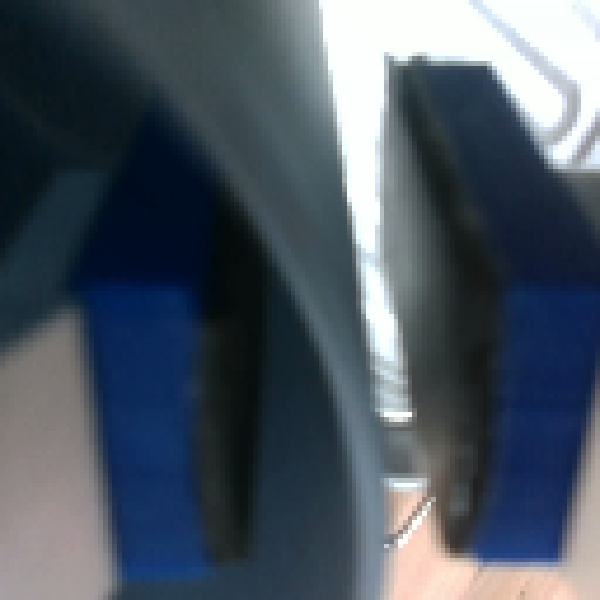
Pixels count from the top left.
> Has the spot at (550,105) got more than 10 centimeters of space between it and the camera?
Yep.
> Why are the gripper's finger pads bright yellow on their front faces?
They are blue, not yellow.
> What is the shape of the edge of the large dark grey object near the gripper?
The edge of the object is smoothly curved.
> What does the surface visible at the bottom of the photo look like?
It is a light brown surface that resembles wood.
> Report the point-to-point distance between the spot at pixel (363,44) and the spot at (550,105). Measure in cm. No need to be exact.
8
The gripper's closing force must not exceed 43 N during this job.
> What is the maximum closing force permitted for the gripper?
43 N
